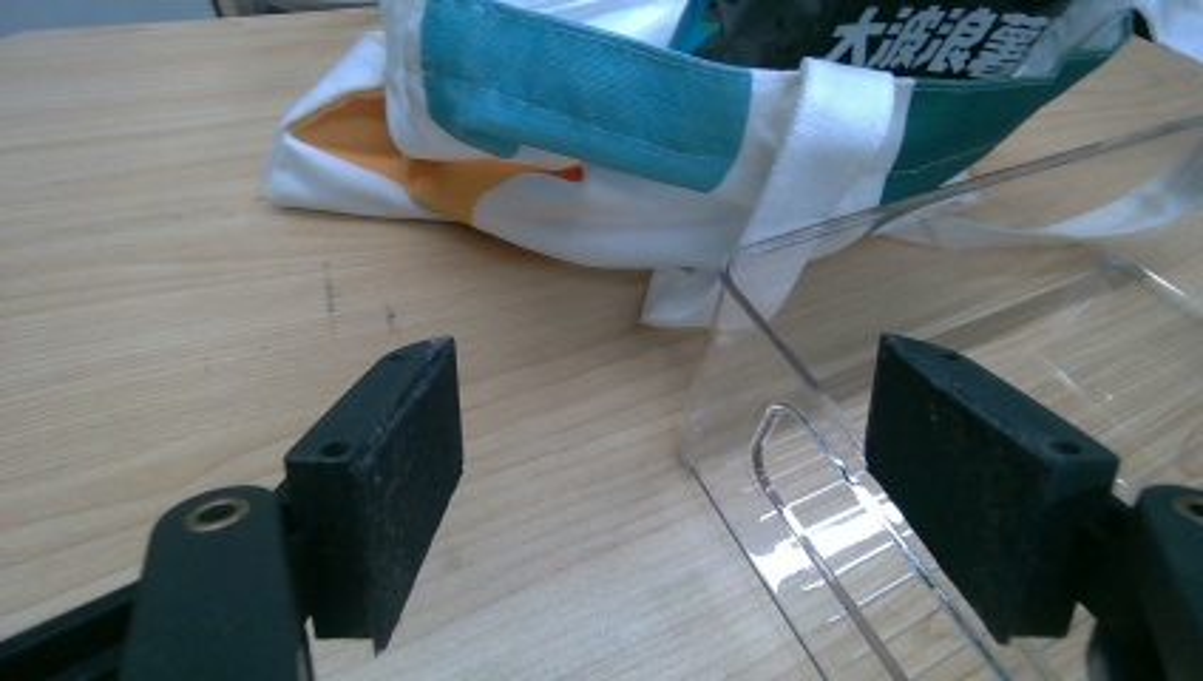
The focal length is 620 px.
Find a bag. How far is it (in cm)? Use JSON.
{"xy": [520, 120], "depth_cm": 16.7}
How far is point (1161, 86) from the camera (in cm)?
44.4
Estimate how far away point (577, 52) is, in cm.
15.8
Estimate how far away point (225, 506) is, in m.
0.066
